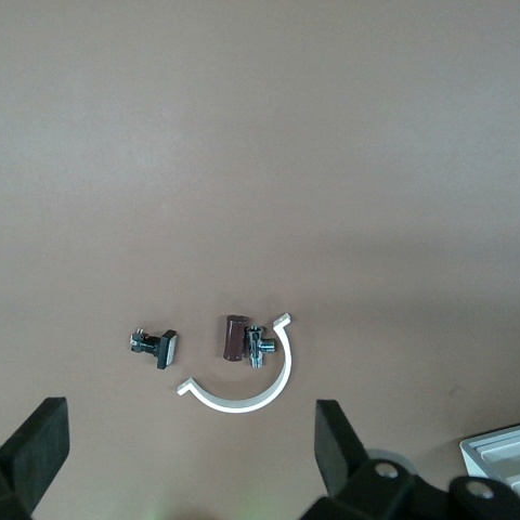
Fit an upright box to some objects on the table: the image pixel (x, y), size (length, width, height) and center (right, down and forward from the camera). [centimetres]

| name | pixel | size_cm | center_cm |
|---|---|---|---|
| dark brown cylinder | [235, 324] | [6.4, 2.8, 2.6] | [-3.6, 11.0, 60.3] |
| white curved plastic part | [235, 406] | [19.5, 9.6, 2.3] | [-1.5, 16.8, 61.5] |

